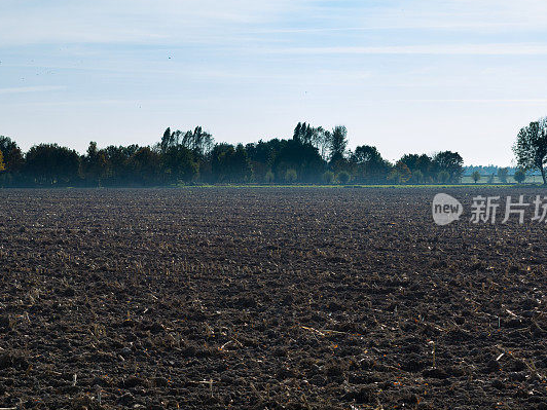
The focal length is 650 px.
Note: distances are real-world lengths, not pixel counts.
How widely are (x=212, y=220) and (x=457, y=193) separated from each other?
1812 inches

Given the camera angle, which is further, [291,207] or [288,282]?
[291,207]

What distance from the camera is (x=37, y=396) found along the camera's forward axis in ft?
27.2

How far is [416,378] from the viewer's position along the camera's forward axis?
9021 mm

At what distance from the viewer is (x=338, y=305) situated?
13525 mm

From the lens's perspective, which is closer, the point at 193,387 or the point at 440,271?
the point at 193,387

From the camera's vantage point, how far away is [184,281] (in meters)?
16.3

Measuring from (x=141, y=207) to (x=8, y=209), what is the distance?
927cm

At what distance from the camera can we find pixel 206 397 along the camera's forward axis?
323 inches

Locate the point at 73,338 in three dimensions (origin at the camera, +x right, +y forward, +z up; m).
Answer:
(-3.45, 11.00, -2.31)

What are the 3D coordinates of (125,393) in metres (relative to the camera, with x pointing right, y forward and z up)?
(-1.93, 8.35, -2.46)

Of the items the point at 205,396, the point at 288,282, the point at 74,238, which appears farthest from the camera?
the point at 74,238

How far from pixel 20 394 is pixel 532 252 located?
17.3 metres

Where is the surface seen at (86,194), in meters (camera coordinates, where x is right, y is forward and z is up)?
(-21.36, 73.18, 1.17)

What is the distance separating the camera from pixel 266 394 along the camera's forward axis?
8.35 meters

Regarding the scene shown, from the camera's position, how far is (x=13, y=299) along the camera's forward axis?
1397cm

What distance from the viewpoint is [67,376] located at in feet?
29.7

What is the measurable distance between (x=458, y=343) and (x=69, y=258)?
42.9 feet

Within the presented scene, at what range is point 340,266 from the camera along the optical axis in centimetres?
1853

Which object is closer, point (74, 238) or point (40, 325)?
point (40, 325)

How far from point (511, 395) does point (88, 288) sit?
1026 cm

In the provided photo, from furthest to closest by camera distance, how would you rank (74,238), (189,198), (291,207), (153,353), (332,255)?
(189,198) > (291,207) > (74,238) > (332,255) > (153,353)

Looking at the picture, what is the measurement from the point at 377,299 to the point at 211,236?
12955mm
